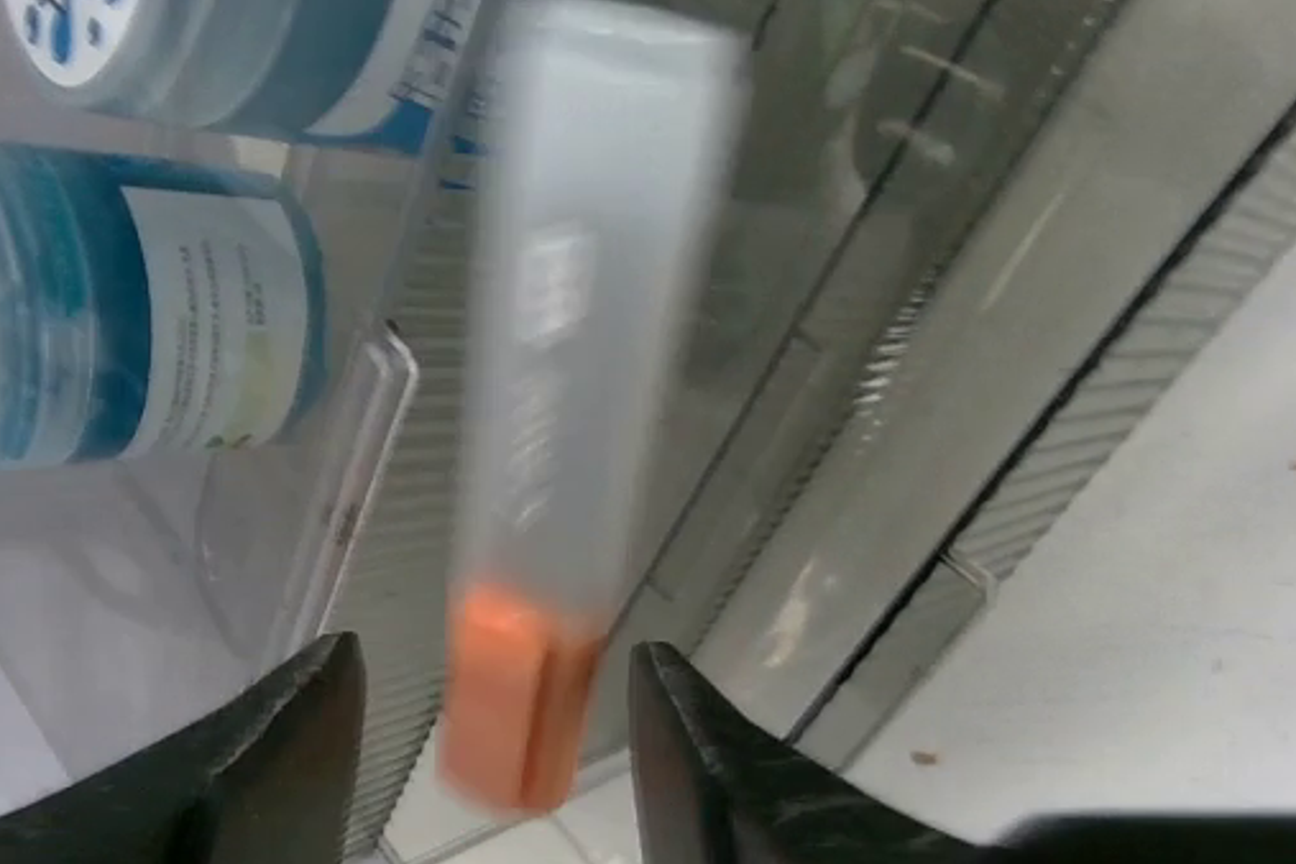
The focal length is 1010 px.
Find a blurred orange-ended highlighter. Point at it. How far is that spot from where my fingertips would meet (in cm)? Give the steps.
Where the fingertips would meet: pixel (491, 664), depth ≈ 14.9 cm
Blurred orange-ended highlighter: pixel (561, 364), depth ≈ 11.4 cm
Ahead = object depth − fingertip depth = 11.4 − 14.9 = -3.5 cm
Right of the fingertips ≈ 0.9 cm
Down from the fingertips ≈ -3.8 cm
Straight-line distance = √(ahead² + right² + down²) = √((-3.5)² + 0.9² + (-3.8)²) = 5.2 cm
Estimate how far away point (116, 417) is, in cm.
19.8
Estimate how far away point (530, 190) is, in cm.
10.6
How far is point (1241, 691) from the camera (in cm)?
20.3
